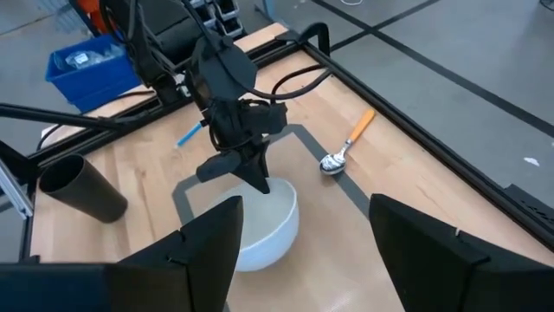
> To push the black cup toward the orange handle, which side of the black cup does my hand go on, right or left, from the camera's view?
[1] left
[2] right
1
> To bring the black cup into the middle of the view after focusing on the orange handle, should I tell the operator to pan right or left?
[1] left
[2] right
1
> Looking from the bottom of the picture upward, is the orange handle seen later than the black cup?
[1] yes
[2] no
1
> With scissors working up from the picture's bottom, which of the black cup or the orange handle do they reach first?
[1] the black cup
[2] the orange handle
1
